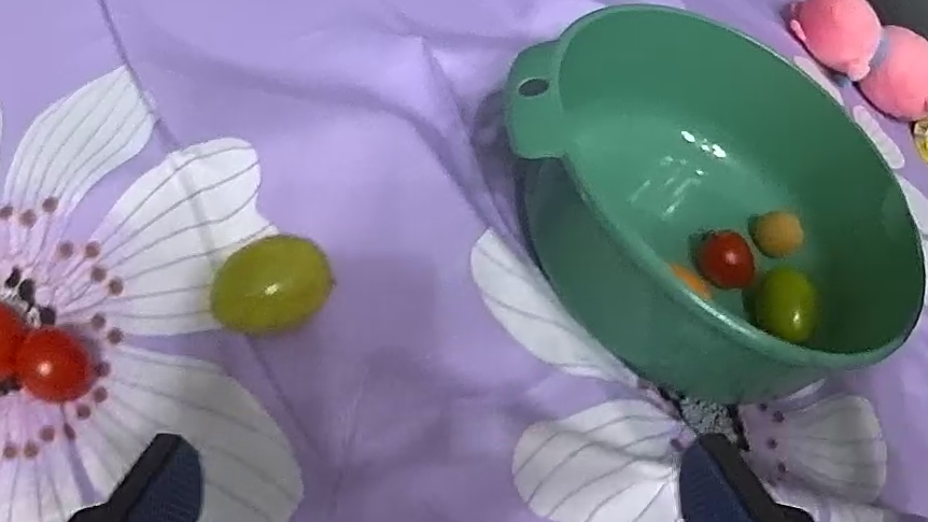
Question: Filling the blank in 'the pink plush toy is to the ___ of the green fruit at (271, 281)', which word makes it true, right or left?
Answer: Right

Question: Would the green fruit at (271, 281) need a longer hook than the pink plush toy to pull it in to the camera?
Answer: No

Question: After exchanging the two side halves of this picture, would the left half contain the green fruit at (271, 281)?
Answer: No

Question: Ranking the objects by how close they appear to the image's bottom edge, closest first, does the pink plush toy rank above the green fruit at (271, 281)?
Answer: No

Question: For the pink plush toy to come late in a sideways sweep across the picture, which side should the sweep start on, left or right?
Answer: Left

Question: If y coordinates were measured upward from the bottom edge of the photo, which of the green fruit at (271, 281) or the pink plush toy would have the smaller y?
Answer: The green fruit

